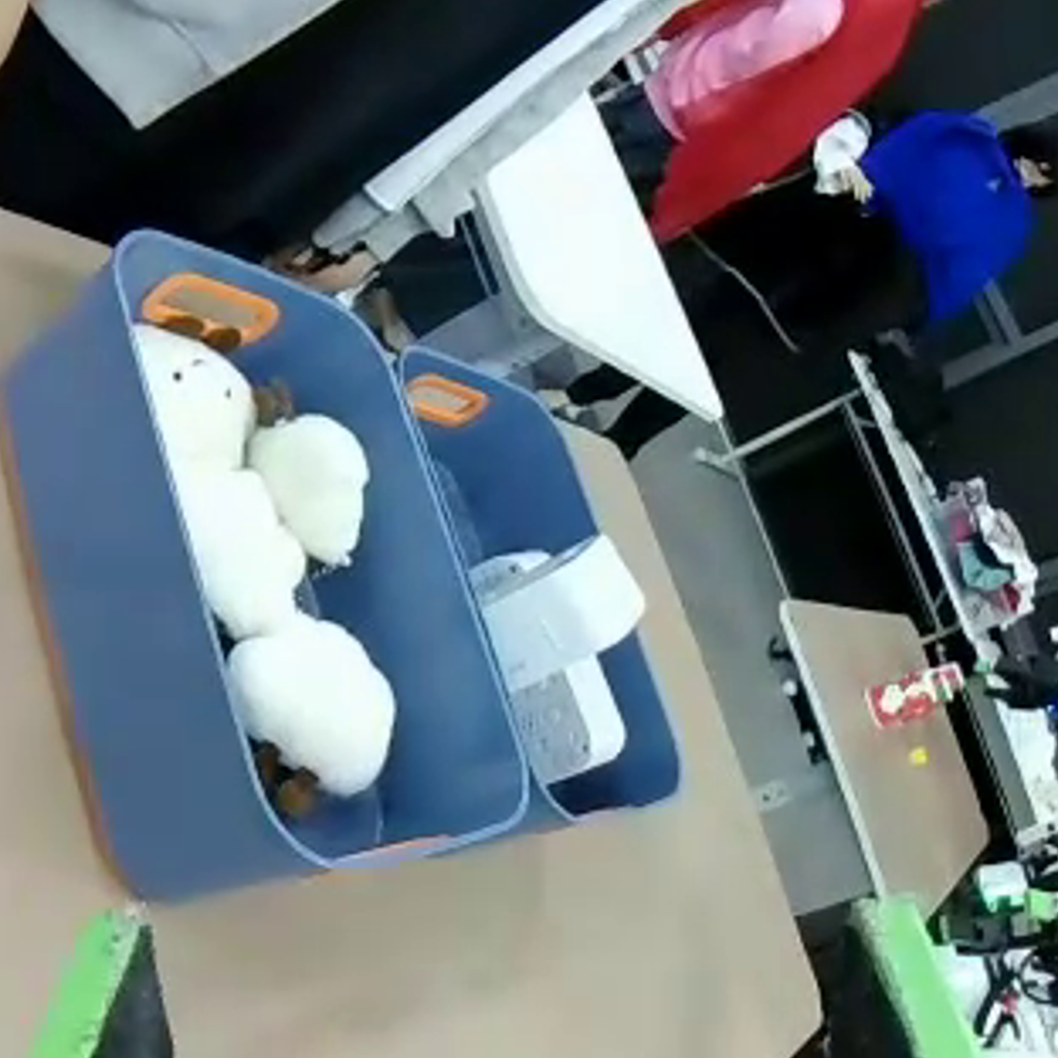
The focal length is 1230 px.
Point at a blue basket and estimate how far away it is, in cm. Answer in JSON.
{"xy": [188, 825], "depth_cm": 43.9}
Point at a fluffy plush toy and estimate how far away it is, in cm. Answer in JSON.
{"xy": [310, 456], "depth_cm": 58.8}
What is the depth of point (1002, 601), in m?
4.33
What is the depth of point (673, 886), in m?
0.91
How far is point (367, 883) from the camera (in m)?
0.61
